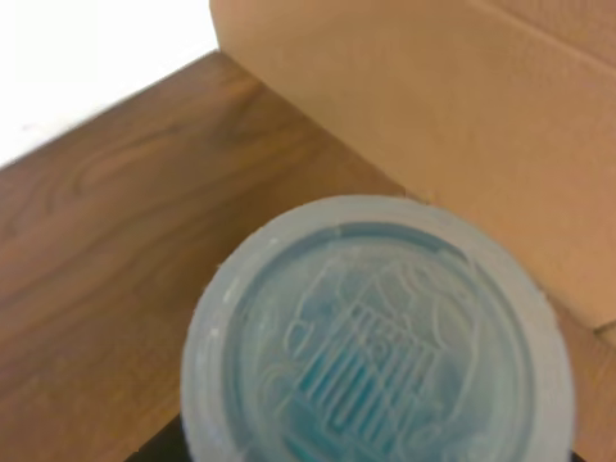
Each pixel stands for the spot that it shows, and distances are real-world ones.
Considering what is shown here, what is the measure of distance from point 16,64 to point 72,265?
15.0 cm

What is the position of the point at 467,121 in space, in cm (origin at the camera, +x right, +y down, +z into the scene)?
(9.8, -6.7, 24.6)

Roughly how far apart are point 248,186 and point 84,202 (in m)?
0.124

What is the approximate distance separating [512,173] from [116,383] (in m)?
0.275

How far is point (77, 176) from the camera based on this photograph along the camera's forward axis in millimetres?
341

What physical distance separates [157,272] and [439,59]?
0.758 feet

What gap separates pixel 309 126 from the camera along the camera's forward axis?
14.59 inches

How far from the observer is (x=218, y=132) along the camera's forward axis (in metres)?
0.366

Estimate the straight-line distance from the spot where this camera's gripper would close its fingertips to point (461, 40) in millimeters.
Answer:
196

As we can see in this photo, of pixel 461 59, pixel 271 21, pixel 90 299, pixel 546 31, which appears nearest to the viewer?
pixel 546 31

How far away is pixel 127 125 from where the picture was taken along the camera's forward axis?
14.56 inches

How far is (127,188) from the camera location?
33.6 cm

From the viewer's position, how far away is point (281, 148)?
0.358 meters

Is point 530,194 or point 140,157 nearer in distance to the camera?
point 530,194

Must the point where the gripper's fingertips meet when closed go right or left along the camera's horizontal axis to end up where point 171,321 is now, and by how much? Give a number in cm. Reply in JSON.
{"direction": "left", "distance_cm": 9.7}

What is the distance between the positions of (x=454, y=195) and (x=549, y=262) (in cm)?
7.8

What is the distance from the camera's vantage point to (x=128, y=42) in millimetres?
361

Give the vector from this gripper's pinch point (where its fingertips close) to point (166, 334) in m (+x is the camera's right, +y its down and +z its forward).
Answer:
(-0.099, 0.033, 0.184)

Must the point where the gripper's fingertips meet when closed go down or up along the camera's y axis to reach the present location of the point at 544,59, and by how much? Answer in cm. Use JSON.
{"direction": "up", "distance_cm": 11.6}

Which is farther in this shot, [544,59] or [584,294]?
[584,294]

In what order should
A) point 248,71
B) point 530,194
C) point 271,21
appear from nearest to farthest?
point 530,194
point 271,21
point 248,71

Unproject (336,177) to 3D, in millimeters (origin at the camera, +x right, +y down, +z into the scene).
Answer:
(24, -44, 343)

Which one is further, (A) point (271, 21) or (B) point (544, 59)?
(A) point (271, 21)

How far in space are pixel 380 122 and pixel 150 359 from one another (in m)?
0.226

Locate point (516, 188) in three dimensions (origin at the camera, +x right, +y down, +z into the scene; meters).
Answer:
(0.131, -0.027, 0.251)

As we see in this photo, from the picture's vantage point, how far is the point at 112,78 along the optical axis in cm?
36.9

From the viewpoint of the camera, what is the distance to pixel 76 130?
36.6 centimetres
